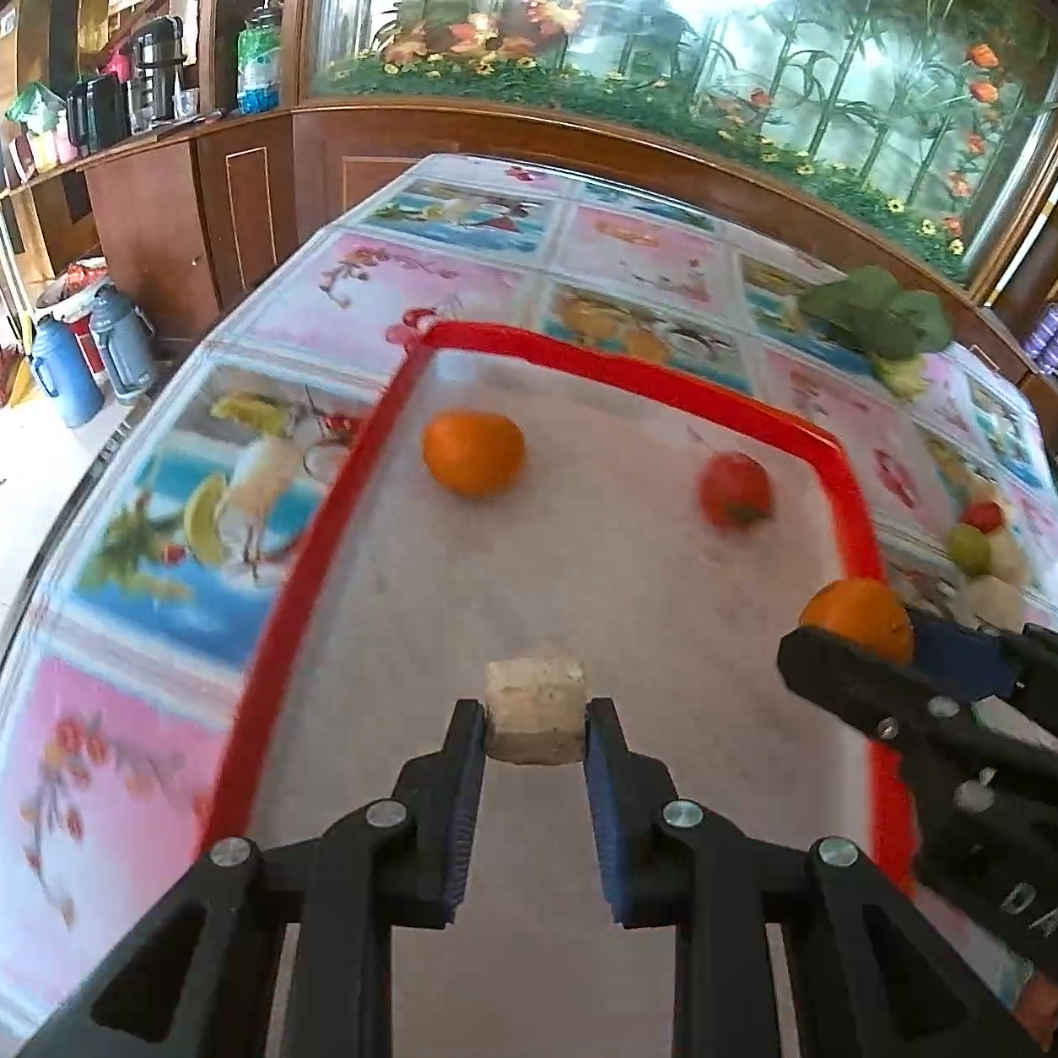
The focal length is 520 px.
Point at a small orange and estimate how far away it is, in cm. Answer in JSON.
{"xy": [470, 450], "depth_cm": 16.7}
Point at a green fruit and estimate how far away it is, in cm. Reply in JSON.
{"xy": [967, 546], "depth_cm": 22.1}
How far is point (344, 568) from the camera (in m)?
0.159
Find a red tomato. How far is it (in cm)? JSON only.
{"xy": [732, 485], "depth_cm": 18.2}
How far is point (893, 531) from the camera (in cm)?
23.3
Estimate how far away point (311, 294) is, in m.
0.232
